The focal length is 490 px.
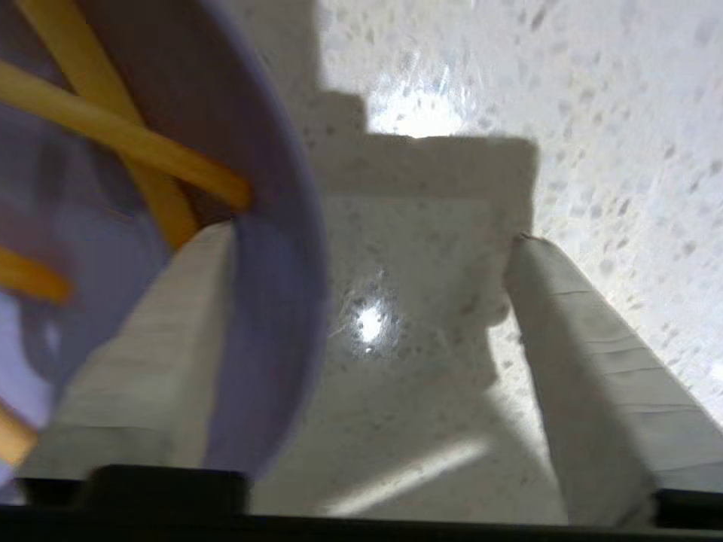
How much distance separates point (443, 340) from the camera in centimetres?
14.8

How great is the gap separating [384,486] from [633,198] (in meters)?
0.12

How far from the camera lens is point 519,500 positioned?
18.2 centimetres

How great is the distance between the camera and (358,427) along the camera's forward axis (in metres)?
0.16

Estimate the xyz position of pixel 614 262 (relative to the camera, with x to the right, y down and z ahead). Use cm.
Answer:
(7.0, -0.2, 13.9)

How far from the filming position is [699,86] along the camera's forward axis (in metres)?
0.12

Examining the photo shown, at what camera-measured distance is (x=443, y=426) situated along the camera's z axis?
0.16m

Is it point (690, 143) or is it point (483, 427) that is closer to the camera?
point (690, 143)

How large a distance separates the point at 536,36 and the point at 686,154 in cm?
5.0

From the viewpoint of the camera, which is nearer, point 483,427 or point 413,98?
point 413,98

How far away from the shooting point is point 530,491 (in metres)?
0.18

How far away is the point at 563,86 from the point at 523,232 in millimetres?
37

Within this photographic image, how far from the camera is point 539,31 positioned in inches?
4.37

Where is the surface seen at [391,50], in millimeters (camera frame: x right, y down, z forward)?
(7, -50, 111)

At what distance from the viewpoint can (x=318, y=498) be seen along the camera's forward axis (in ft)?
0.58

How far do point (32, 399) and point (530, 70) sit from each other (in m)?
0.16

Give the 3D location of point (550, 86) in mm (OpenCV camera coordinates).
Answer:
(44, -43, 117)

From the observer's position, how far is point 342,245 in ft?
0.43

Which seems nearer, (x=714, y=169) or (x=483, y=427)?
(x=714, y=169)

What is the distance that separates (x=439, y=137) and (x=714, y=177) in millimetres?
72

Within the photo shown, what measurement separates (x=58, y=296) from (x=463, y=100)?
0.12 m
